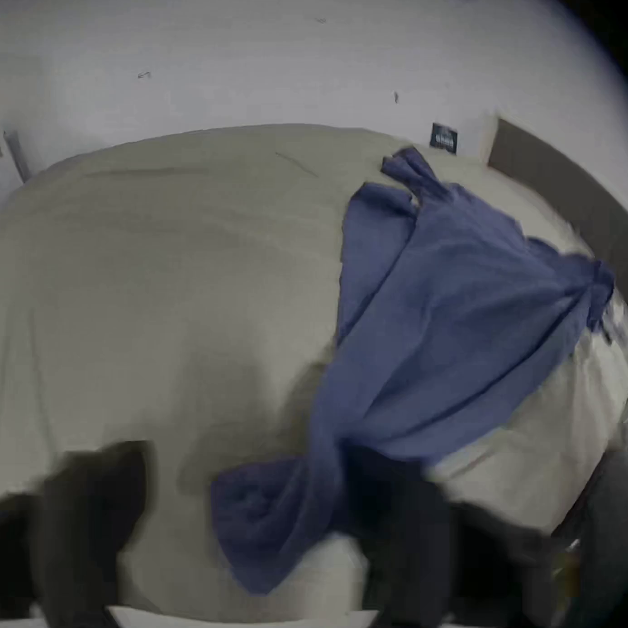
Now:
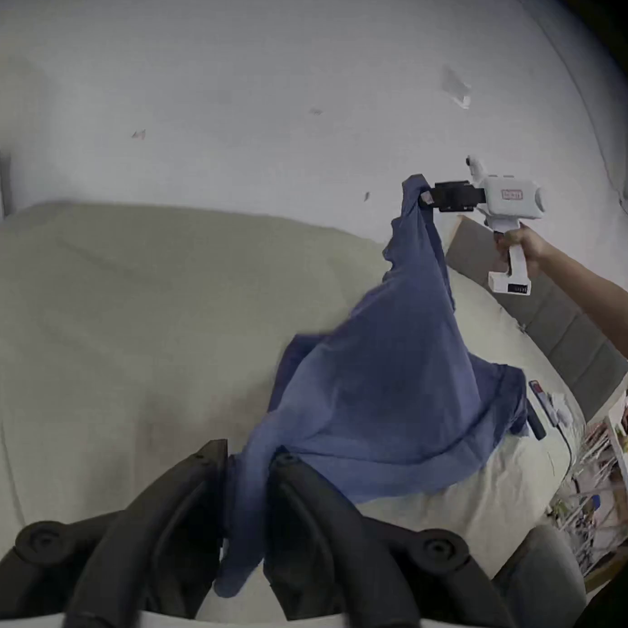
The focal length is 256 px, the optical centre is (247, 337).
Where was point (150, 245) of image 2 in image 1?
[181, 154]
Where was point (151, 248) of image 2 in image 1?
[182, 155]
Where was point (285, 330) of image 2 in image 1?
[343, 191]
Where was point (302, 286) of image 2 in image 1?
[350, 164]
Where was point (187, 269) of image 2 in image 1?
[225, 160]
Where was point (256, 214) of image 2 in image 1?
[283, 126]
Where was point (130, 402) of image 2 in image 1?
[179, 257]
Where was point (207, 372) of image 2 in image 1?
[267, 222]
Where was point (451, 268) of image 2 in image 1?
[495, 171]
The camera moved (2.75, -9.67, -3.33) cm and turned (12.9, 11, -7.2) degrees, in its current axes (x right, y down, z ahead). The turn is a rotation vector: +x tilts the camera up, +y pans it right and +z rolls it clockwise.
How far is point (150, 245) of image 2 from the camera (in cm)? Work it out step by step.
In image 1: (181, 154)
Lens distortion: too large to triangulate
Depth by eye ≈ 51.3 cm
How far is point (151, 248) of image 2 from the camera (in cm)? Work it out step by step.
In image 1: (182, 155)
Lens distortion: too large to triangulate
Depth by eye ≈ 50.2 cm
